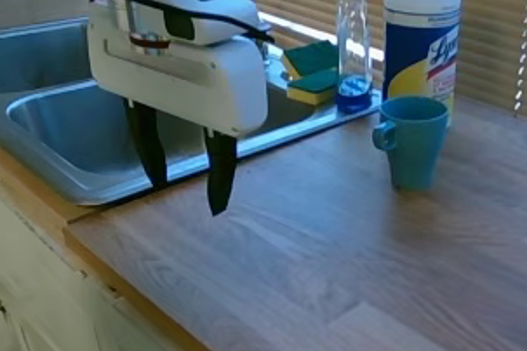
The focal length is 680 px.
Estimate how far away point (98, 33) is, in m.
0.623
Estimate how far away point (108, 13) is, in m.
0.613
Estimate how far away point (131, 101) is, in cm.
65.0
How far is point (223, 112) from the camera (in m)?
0.566
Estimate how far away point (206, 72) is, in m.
0.562
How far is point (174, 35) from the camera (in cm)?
53.8
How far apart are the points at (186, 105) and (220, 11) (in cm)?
9.4
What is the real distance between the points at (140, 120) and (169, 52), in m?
0.104
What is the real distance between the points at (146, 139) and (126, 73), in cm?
6.8
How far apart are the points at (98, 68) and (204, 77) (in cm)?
14.6
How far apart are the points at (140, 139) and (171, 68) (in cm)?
11.0
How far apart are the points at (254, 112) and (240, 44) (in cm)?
5.5
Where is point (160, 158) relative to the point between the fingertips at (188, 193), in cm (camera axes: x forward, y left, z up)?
0.7, 3.0, 3.5
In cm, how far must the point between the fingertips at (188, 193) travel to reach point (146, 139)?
6.5
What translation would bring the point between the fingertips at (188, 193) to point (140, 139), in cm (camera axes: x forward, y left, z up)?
-0.9, 4.5, 5.2
